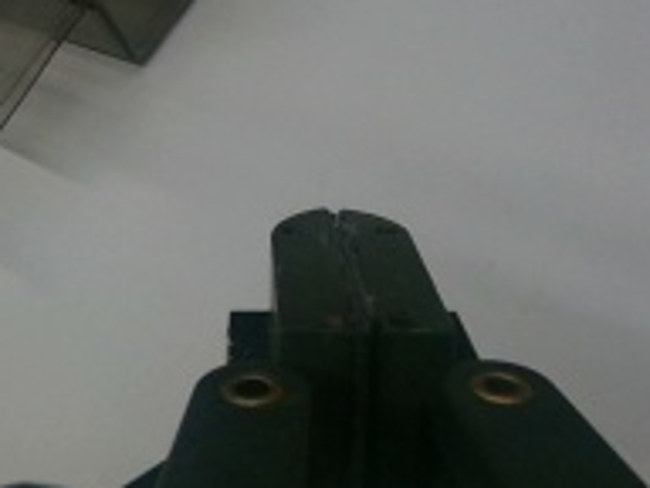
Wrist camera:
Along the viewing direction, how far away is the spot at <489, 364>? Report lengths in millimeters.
77
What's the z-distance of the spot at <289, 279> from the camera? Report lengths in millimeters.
90
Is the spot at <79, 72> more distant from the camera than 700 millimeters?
no
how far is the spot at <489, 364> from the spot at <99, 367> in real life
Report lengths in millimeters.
178
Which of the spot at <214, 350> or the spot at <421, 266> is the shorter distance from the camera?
spot at <421, 266>
